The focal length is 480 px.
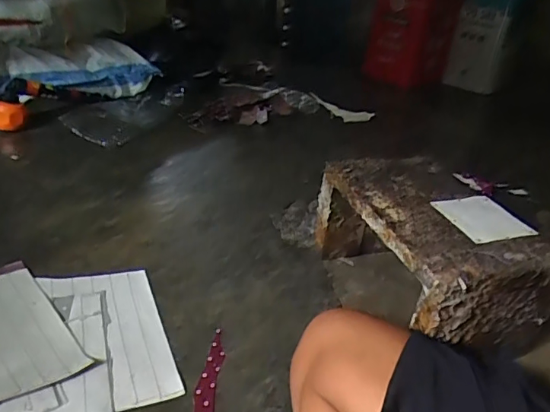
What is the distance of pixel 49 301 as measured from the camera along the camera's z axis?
2.217 ft

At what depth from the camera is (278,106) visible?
54.89 inches

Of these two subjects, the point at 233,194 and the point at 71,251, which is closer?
the point at 71,251

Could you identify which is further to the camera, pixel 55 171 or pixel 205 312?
pixel 55 171

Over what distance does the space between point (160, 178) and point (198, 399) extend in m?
0.591

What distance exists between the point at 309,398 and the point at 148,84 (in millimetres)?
1166

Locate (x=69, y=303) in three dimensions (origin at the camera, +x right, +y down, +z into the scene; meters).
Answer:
(-0.285, 0.136, 0.673)

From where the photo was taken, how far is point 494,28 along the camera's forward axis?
184.6 centimetres

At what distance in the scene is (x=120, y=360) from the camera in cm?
60.0

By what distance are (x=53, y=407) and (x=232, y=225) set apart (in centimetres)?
45.0

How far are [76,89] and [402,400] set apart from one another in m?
1.189

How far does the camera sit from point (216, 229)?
0.884 metres

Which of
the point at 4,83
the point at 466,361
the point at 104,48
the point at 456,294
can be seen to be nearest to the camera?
the point at 466,361

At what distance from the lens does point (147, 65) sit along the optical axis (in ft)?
4.663

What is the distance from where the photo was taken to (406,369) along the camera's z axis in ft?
1.400

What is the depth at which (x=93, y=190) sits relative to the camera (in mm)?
986

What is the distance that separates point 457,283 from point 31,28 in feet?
3.516

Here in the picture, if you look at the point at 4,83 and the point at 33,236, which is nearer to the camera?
the point at 33,236

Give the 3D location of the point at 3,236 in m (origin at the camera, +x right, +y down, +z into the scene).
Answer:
(-0.456, 0.052, 0.816)

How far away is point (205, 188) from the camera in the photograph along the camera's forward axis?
1044 millimetres

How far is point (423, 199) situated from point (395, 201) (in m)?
0.044

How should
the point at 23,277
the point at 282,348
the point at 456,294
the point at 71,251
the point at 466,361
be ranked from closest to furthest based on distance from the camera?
the point at 466,361 < the point at 456,294 < the point at 282,348 < the point at 23,277 < the point at 71,251

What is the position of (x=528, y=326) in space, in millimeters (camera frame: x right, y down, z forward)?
(331, 158, 627)
